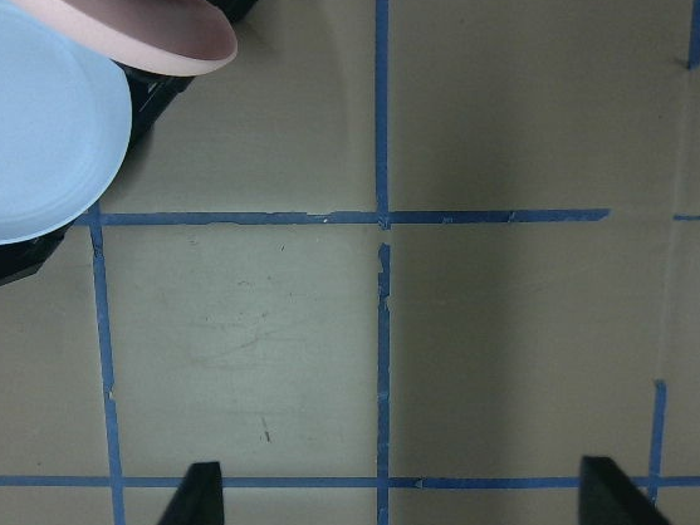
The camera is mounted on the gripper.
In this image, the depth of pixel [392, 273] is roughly 48.9 cm.
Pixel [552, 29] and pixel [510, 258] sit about 18.2 cm from each other.
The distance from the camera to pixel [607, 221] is 47.7 cm.
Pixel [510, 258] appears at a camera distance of 48.4 cm.
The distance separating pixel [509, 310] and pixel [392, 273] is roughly 10.4 cm.
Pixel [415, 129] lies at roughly 46.9 cm from the camera.
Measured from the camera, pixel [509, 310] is 49.2 cm away.
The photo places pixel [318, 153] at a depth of 47.4 cm.
